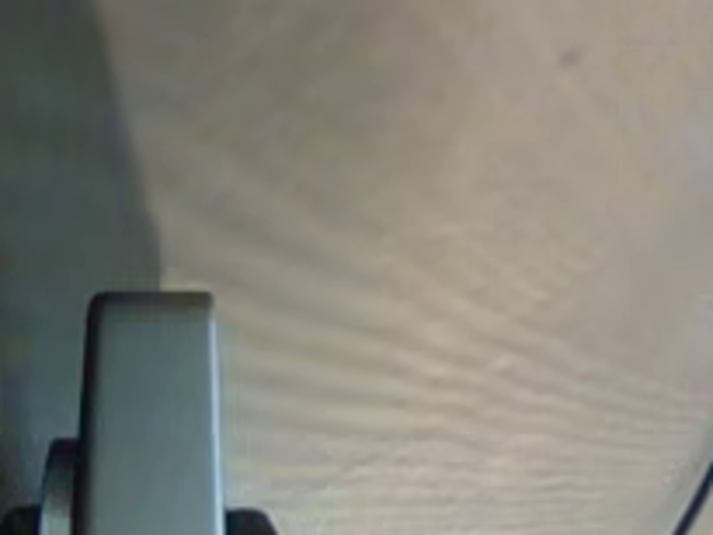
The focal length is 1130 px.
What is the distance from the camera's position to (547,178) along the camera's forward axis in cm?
17.9

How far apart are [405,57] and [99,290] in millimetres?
45

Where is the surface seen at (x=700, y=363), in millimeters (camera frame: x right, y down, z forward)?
(109, 30, 396)

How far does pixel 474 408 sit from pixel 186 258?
0.109 m

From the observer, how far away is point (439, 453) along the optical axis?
0.202 meters

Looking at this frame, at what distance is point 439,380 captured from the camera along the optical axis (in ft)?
0.600

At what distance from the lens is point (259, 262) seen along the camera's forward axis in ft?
0.382

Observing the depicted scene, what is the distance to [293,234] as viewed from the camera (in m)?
0.120

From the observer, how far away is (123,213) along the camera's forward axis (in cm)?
9.3

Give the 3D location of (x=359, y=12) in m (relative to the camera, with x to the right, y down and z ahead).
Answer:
(0.000, -0.025, 0.110)

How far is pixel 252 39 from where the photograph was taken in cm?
9.7

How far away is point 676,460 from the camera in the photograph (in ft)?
1.501

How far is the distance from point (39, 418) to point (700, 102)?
0.570 feet

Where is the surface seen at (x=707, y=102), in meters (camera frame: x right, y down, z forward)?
(0.069, -0.034, 0.241)

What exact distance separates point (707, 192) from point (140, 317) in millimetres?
221

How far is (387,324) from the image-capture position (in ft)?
0.504
